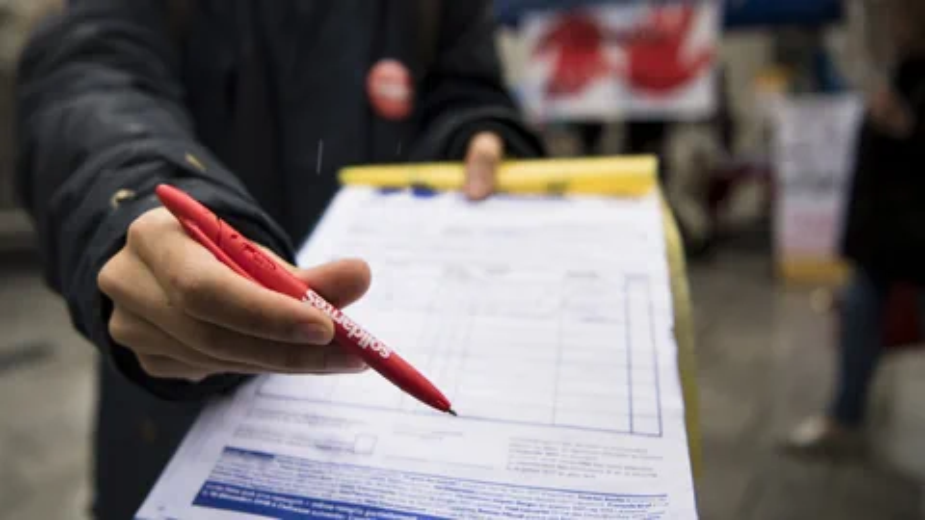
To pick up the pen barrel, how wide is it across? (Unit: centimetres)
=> I'd estimate 1.1 centimetres.
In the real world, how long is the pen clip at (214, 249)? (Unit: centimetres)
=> I'd put the pen clip at (214, 249) at 4.4 centimetres.
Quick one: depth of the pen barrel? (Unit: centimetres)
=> Roughly 49.3 centimetres from the viewpoint.
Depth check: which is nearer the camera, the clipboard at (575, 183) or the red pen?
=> The red pen is in front.
